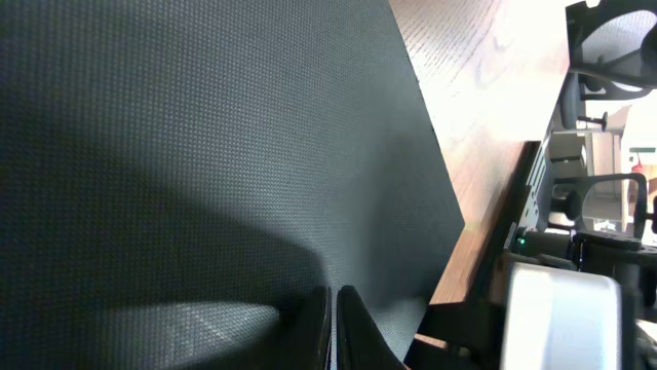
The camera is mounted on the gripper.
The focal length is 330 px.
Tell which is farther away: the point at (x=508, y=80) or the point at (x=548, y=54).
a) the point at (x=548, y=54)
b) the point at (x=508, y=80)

a

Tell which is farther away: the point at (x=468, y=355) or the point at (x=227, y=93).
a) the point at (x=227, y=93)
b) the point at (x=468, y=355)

b

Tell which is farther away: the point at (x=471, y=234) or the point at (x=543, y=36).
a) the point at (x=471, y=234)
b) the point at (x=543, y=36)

b

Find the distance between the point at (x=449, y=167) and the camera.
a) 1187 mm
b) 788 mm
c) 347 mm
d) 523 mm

c

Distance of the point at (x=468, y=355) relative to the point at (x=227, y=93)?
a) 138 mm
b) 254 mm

a

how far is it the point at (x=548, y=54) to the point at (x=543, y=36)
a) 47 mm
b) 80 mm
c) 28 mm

a

